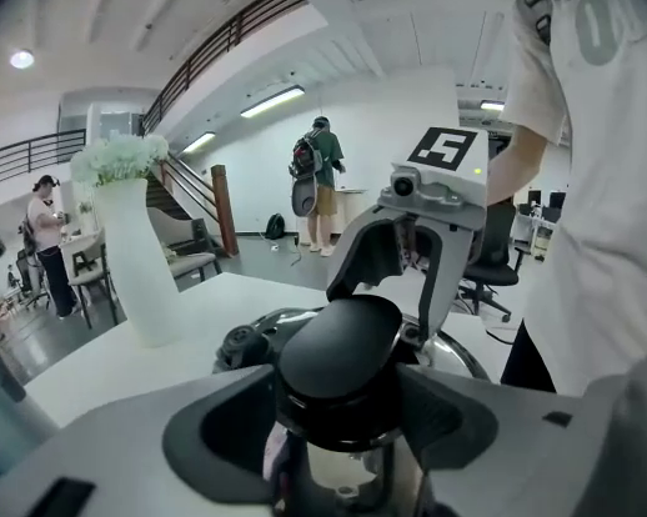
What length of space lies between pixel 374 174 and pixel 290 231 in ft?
6.197

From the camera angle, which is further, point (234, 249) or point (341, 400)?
point (234, 249)

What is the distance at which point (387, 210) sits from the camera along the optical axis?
17.2 cm

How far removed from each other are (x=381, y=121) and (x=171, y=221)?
2.938m

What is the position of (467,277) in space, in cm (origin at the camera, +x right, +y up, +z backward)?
(108.7, -13.1, -120.3)

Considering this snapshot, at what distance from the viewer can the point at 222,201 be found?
2485 mm

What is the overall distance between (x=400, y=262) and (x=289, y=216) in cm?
361.9

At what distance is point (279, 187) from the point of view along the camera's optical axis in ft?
11.600

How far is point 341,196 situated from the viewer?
2.759m

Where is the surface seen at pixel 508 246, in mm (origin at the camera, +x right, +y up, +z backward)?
(1680, 144, -1287)

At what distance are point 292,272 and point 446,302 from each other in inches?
80.44

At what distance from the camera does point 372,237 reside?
17.6 centimetres

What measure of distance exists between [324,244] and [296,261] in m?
0.437

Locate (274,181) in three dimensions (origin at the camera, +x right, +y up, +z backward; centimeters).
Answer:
(-96.5, 150.8, -355.3)

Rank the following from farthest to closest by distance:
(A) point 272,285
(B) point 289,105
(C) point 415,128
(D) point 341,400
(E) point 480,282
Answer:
(B) point 289,105, (C) point 415,128, (E) point 480,282, (A) point 272,285, (D) point 341,400

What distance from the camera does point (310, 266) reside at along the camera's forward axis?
2.246m

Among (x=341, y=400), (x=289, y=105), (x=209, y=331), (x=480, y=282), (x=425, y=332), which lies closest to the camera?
(x=341, y=400)

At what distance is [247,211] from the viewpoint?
408.0cm

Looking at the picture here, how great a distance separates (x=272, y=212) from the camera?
3.785 meters

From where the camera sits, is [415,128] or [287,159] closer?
[415,128]

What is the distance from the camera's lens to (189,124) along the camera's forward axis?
9.635 feet

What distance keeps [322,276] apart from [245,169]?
3246 millimetres

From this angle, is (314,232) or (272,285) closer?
(272,285)
